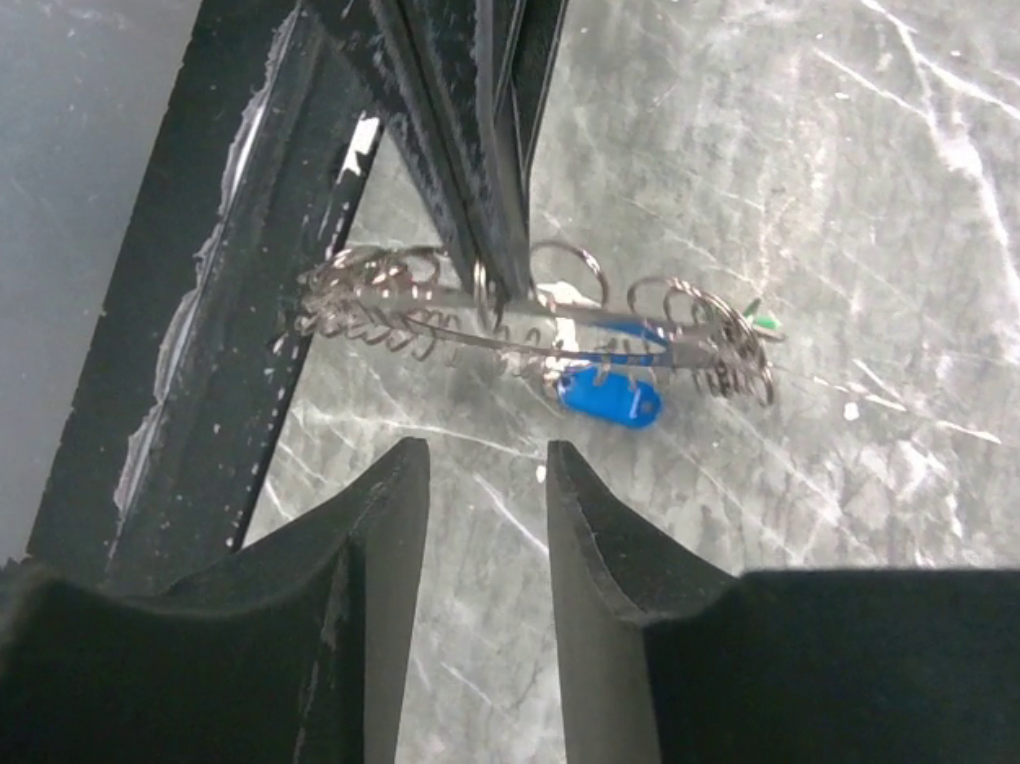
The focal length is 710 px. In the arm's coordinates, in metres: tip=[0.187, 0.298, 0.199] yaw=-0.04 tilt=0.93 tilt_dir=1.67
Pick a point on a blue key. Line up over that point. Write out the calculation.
Blue key: pixel (619, 401)
Spot straight below the gripper: (572, 427)
Gap right in the image ≈ 0.023 m
Gap up in the image ≈ 0.013 m
Image right, in the arm's axes = (cos(yaw), sin(yaw)) = (cos(-0.04), sin(-0.04)) = (0.999, -0.040)
Image up, in the arm's axes = (-sin(yaw), cos(yaw)) = (0.040, 0.999)
Move = gap right × image right + gap up × image up = 0.023 × (0.999, -0.040) + 0.013 × (0.040, 0.999) = (0.023, 0.012) m
Target = tip + move = (0.187, 0.298) + (0.023, 0.012) = (0.210, 0.310) m
Length of the move = √(0.023² + 0.012²) = 0.026 m
Already lined up (within 0.02 m)? 0.026 ≥ 0.02, so no
